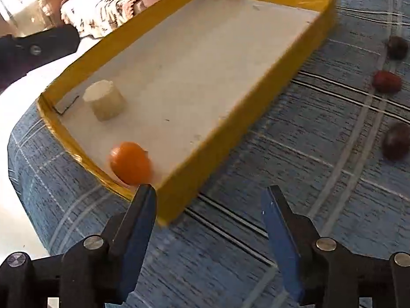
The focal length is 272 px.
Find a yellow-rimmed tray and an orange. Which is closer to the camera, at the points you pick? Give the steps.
Yellow-rimmed tray: at (318, 32), depth ~ 25.4 cm
Orange: at (131, 163), depth ~ 19.5 cm
Depths: 19.5 < 25.4
Answer: orange
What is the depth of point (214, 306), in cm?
13.8
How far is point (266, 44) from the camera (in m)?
0.299
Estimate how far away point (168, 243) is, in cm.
17.5
